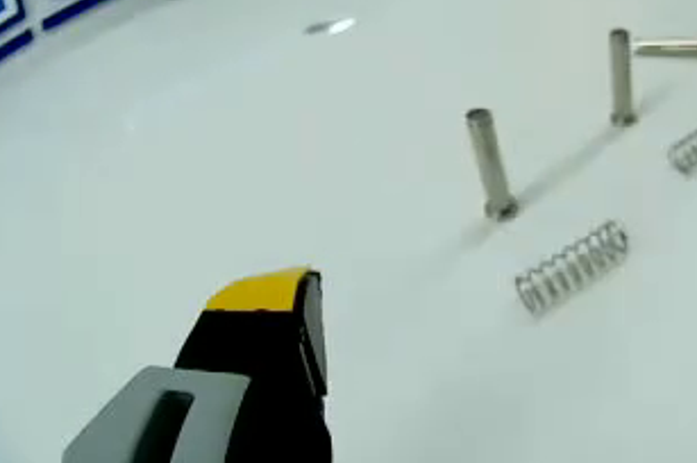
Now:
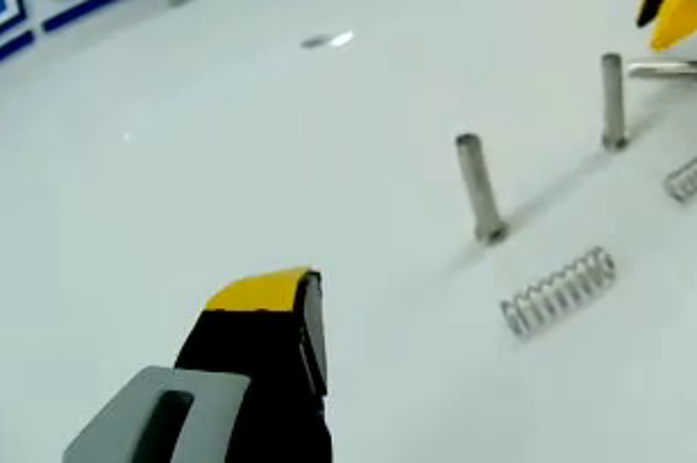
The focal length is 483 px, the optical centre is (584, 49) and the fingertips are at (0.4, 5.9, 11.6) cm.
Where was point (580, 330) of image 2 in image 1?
[591, 306]
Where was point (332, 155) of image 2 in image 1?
[337, 139]
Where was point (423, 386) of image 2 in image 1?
[434, 366]
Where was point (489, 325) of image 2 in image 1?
[500, 302]
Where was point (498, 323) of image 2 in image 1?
[510, 299]
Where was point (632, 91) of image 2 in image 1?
[639, 68]
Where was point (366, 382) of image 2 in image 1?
[373, 363]
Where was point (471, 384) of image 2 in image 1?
[483, 362]
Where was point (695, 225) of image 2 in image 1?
out of view
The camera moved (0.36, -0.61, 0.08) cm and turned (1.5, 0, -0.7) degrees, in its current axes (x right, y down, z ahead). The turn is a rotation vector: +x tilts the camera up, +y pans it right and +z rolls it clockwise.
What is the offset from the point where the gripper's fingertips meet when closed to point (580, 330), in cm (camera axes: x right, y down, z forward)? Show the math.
Match in image 1: (591, 306)
Lens distortion: too large to triangulate
Estimated depth ≈ 17.0 cm
Right of the camera ≈ -0.1 cm
Down from the camera ≈ 11.3 cm
From the fingertips = (right, down, depth) - fingertips = (-0.1, 11.3, 17.0) - (0.4, 5.9, 11.6) = (-0.5, 5.4, 5.4) cm
Between the fingers? no
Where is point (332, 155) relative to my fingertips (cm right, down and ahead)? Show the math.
Match in image 1: (337, 139)
Lens distortion: too large to triangulate
Estimated depth ≈ 28.3 cm
Right of the camera ≈ -16.6 cm
Down from the camera ≈ 7.0 cm
From the fingertips = (right, down, depth) - fingertips = (-16.6, 7.0, 28.3) - (0.4, 5.9, 11.6) = (-17.0, 1.1, 16.7) cm
Between the fingers? no
